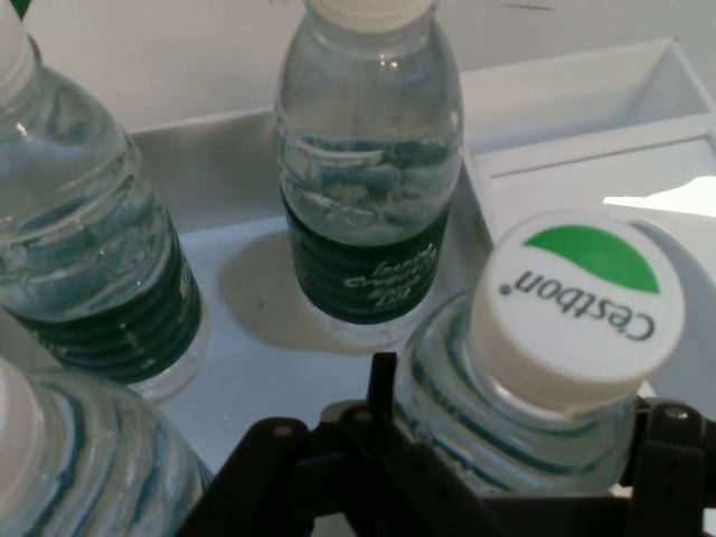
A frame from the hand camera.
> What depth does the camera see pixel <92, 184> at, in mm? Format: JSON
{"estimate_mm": 179}
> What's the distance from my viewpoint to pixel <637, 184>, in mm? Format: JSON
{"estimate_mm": 257}
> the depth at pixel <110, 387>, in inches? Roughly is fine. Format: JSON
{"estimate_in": 6}
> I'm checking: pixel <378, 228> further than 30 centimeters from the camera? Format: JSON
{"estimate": false}
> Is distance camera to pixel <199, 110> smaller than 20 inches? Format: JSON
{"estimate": true}
